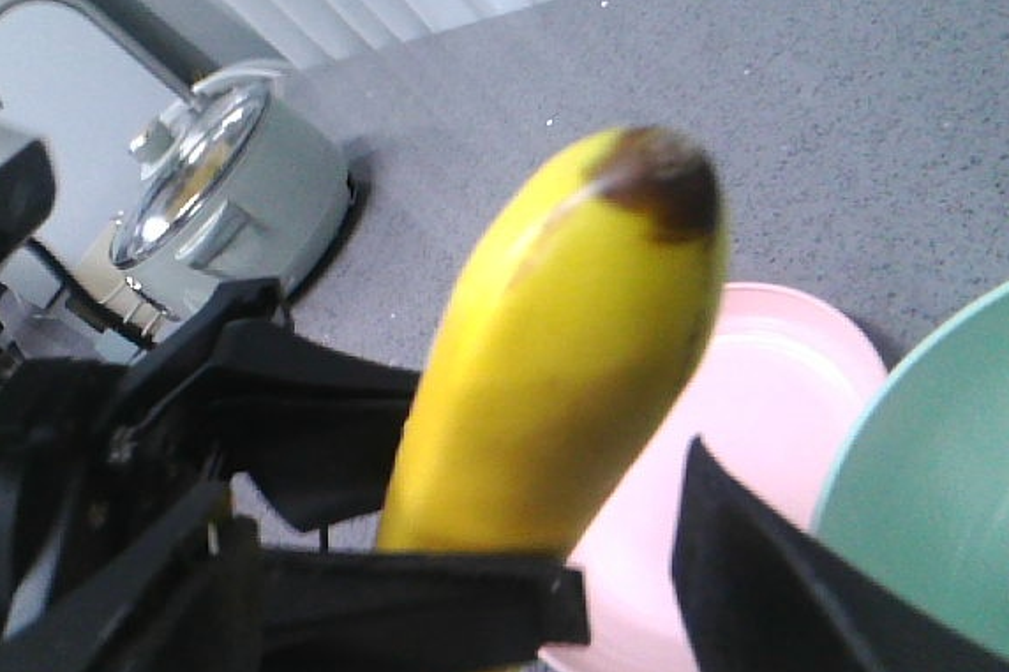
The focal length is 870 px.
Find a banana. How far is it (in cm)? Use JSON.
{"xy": [572, 337], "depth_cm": 11.4}
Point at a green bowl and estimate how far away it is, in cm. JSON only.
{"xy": [916, 498], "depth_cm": 25.8}
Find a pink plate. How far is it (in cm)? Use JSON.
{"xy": [787, 378], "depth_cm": 39.6}
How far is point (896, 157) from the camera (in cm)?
44.4
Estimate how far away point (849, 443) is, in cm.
25.5
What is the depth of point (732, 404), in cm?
41.3
